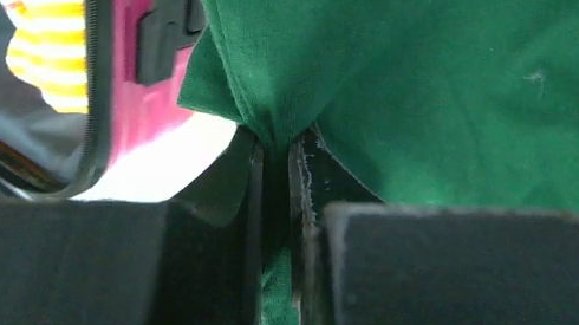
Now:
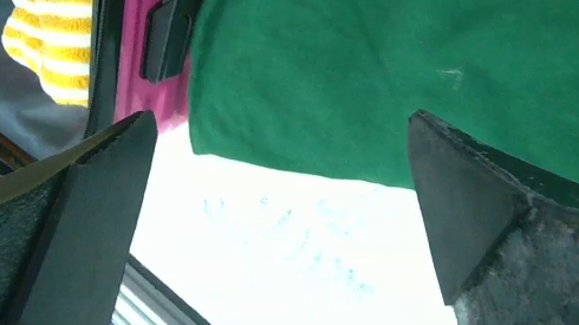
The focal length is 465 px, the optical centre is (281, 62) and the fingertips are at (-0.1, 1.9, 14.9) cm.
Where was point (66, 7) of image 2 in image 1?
[62, 23]
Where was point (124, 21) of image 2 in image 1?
[115, 31]
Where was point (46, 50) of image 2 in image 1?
[47, 64]
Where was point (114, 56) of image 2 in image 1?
[108, 64]
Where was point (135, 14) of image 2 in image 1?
[124, 24]
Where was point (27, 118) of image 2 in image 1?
[35, 132]
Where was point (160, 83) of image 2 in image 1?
[154, 86]
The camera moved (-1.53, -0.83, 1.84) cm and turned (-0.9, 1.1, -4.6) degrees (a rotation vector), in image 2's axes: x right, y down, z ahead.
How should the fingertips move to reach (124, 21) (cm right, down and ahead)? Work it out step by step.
In image 1: (115, 31)
Lens distortion: small
Corrected for the turn = (115, 31) rotated by (0.9, -1.1, 4.6) degrees = (108, 10)
Disparity in x = 108 - 124 = -16 px
Pixels from centre = 108 - 281 = -173 px
Depth = (focal length × move right - pixels from centre × move ahead) / disparity = (465 × (-1.53) - (-173) × 1.84) / (-16) = (-711.45 - (-318.32)) / (-16) = -393.13 / (-16) = 24.6 cm
Right of the camera = (x - centre x) × depth / focal length = (124 - 281) × 24.6 / 465 = -8.3 cm
Down from the camera = (y - centre y) × depth / focal length = (21 - 62) × 24.6 / 465 = -2.2 cm
From the fingertips = (right, down, depth) - fingertips = (-8.3, -2.2, 24.6) - (-0.1, 1.9, 14.9) = (-8.2, -4.1, 9.7) cm
Between the fingers? no
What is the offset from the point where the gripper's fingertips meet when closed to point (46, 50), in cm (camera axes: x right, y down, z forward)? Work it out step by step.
In image 1: (47, 64)
Lens distortion: small
Corrected for the turn = (47, 64) rotated by (0.9, -1.1, 4.6) degrees = (37, 37)
Disparity in y = 37 - 50 = -13 px
Pixels from centre = 37 - 62 = -25 px
Depth = (focal length × move down - pixels from centre × move ahead) / disparity = (465 × (-0.83) - (-25) × 1.84) / (-13) = (-385.95 - (-46)) / (-13) = -339.95 / (-13) = 26.1 cm
Right of the camera ≈ -13.3 cm
Down from the camera ≈ -0.7 cm
From the fingertips = (right, down, depth) - fingertips = (-13.3, -0.7, 26.1) - (-0.1, 1.9, 14.9) = (-13.2, -2.6, 11.2) cm
Between the fingers? no
